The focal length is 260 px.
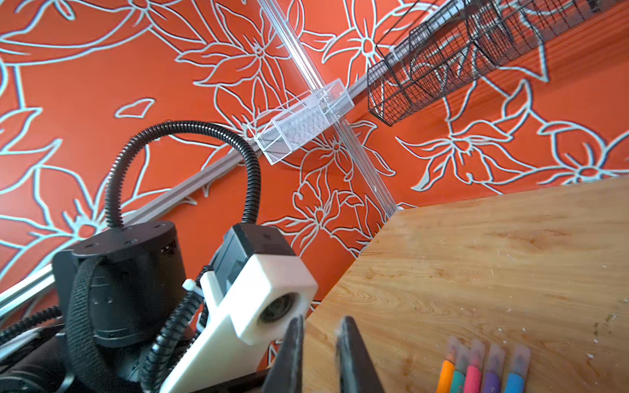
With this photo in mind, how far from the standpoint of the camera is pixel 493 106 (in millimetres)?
529

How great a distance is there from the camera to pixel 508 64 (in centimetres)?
47.3

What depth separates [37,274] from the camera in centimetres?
47.2

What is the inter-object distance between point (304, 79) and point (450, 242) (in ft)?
2.057

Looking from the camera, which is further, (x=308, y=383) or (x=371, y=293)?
(x=371, y=293)

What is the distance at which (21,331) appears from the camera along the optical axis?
0.215m

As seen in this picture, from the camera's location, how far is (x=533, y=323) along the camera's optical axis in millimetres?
327

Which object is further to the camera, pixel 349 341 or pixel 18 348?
pixel 18 348

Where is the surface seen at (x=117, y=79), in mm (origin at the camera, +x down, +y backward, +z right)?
(-250, -584, -447)

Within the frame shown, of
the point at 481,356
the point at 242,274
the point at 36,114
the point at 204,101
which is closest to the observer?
the point at 242,274

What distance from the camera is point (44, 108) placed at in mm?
519

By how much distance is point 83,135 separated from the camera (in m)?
0.543

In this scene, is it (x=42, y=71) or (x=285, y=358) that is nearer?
(x=285, y=358)

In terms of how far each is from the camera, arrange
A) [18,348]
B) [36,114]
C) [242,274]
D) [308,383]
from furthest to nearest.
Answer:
[36,114]
[18,348]
[242,274]
[308,383]

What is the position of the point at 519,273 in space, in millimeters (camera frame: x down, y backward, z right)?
(111, -395, 320)

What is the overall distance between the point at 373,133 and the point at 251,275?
0.756 meters

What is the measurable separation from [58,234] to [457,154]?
88.1 cm

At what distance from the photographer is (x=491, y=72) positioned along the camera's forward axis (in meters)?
0.499

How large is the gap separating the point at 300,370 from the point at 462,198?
0.751 meters

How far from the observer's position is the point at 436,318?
0.424 m

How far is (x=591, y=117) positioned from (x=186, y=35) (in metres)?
0.902

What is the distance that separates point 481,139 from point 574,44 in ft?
0.711

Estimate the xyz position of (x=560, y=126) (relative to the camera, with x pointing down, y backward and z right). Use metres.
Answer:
(-0.124, -0.467, 0.468)
